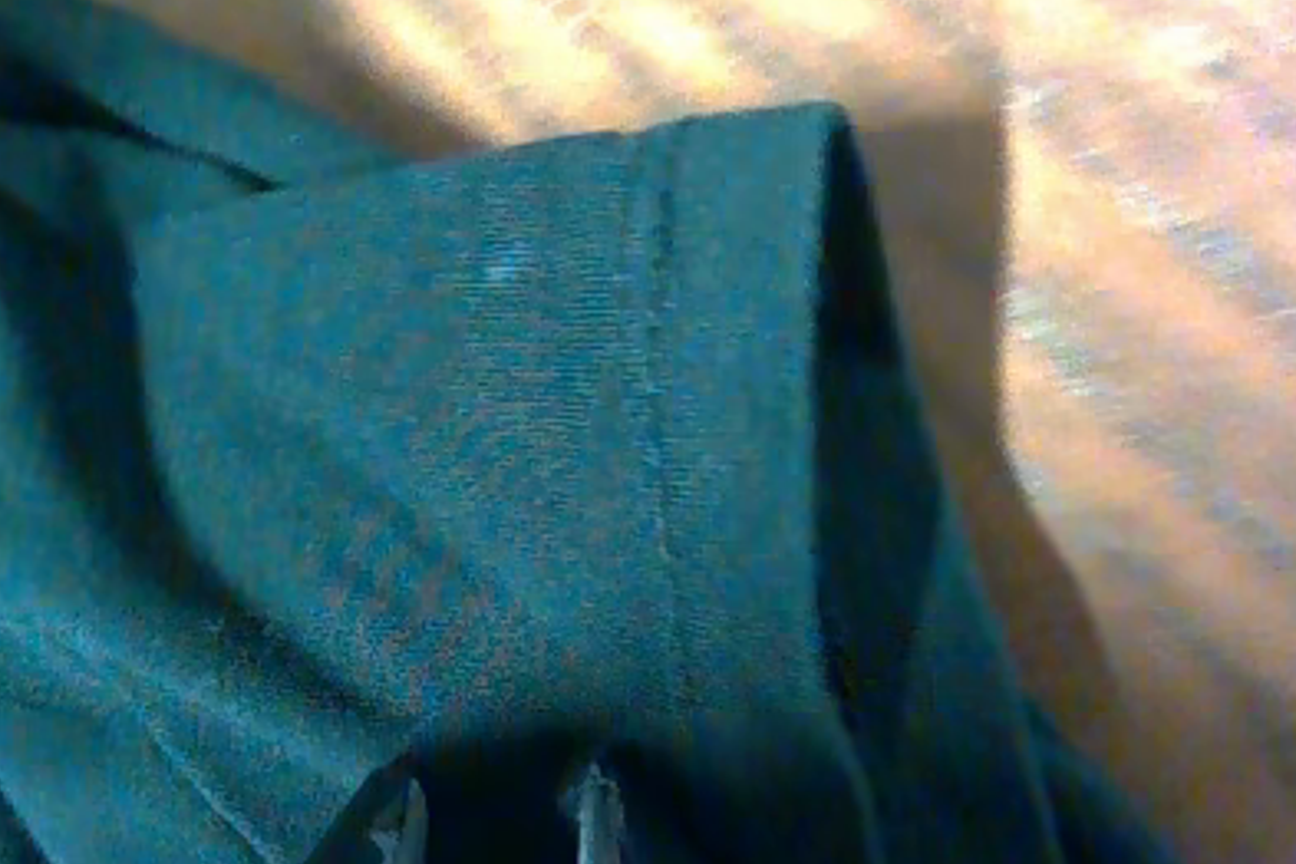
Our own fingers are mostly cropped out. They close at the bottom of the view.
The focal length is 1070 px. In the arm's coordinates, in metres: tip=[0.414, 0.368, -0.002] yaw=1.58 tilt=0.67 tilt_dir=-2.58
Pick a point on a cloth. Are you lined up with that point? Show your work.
Cloth: at (370, 687)
Where the gripper would land if lowered straight down: (502, 849)
Offset right in the image ≈ -0.011 m
Offset up in the image ≈ 0.014 m
Image right, in the arm's axes = (cos(yaw), sin(yaw)) = (cos(1.58), sin(1.58)) = (-0.009, 1.000)
Image up, in the arm's axes = (-sin(yaw), cos(yaw)) = (-1.000, -0.009)
Move = offset right * image right + offset up * image up = -0.011 * (-0.009, 1.000) + 0.014 * (-1.000, -0.009) = (-0.014, -0.011) m
New position = tip + move = (0.414, 0.368) + (-0.014, -0.011) = (0.400, 0.357) m
Length of the move = sqrt((-0.014)^2 + (-0.011)^2) = 0.018 m
Lined up (within 0.02 m)? 0.018 < 0.02, so yes
